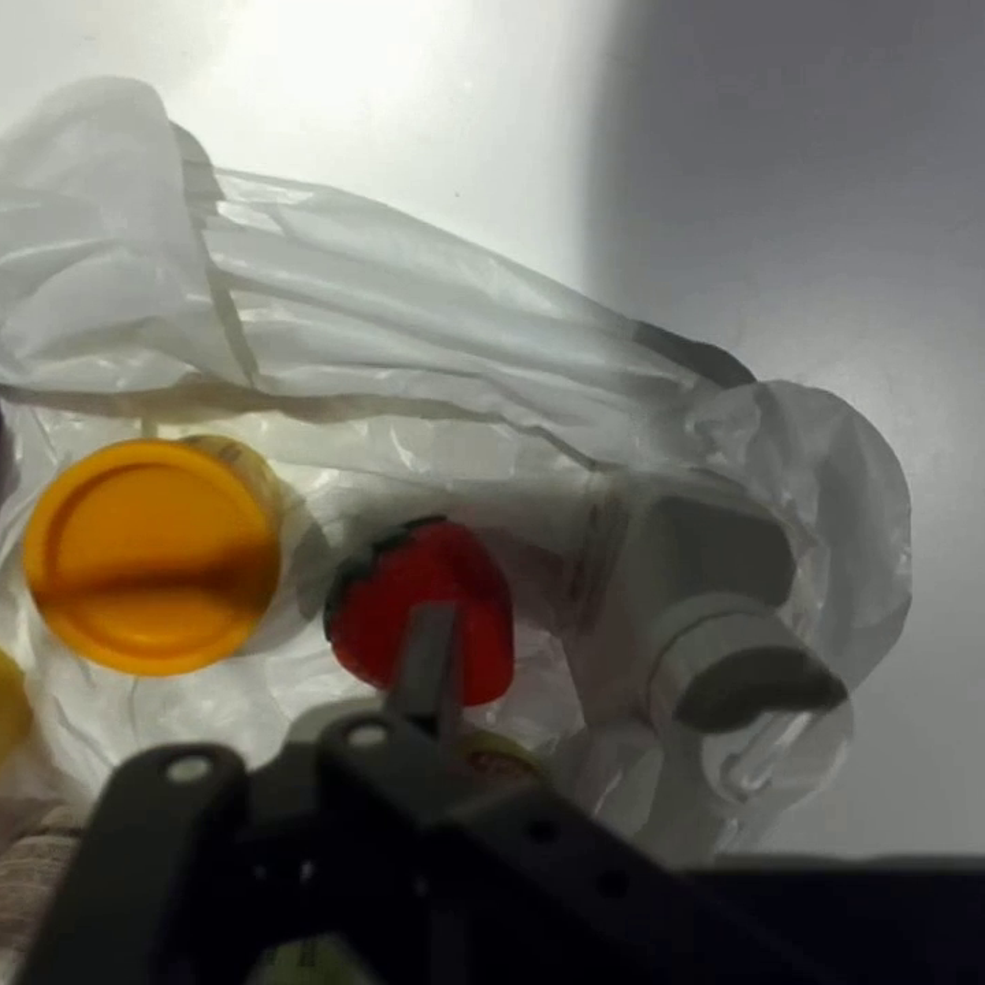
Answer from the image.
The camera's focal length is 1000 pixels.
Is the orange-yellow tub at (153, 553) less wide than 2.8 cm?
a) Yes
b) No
b
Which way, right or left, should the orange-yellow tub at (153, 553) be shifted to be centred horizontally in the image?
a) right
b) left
a
